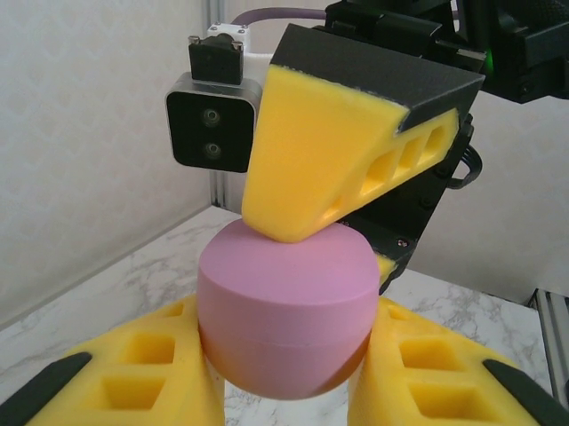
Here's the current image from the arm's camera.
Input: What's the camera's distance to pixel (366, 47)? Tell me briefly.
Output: Around 93 mm.
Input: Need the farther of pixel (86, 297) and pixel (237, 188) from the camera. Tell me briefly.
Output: Farther: pixel (237, 188)
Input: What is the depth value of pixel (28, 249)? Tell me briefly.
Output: The depth is 526 mm.
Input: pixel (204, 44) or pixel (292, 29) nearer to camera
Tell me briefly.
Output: Pixel (292, 29), I think.
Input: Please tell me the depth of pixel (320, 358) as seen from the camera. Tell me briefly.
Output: Somewhere near 61 mm.
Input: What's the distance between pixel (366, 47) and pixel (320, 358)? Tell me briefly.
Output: Close to 79 mm.
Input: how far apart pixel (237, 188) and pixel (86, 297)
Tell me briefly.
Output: It comes to 445 mm.
